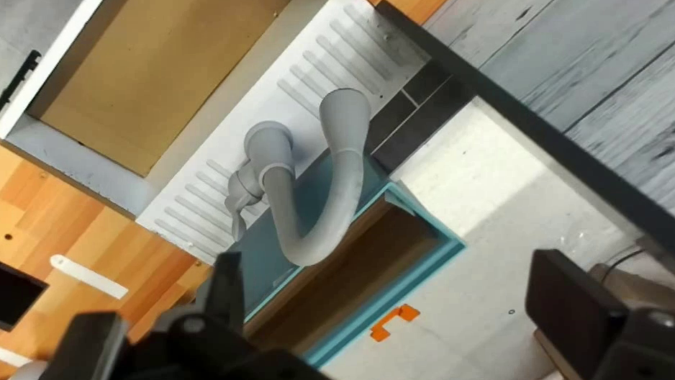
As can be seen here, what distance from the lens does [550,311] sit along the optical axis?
151 mm

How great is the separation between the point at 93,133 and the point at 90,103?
37 mm

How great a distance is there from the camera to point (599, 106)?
0.301 meters

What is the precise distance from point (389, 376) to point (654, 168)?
1553 millimetres

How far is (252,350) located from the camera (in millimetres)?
98

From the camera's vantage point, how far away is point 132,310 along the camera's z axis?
0.621 meters

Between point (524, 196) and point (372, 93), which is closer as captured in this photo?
point (372, 93)

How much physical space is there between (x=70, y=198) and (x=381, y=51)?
34.7cm

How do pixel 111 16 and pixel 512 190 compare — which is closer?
pixel 111 16

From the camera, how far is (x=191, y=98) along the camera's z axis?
1.952 ft

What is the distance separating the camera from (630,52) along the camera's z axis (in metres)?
0.308

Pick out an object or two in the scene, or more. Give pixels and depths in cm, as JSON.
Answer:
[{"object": "faucet", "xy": [349, 183], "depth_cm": 33.4}]

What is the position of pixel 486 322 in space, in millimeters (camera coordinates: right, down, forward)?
(453, 407, 1636)

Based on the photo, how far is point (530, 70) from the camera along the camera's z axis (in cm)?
35.8

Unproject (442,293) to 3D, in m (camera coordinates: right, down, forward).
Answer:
(0.298, 0.297, 1.530)

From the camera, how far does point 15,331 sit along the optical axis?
60.2 cm

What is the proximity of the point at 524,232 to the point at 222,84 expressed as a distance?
3.611 feet

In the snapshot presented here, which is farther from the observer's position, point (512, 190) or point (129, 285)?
point (512, 190)
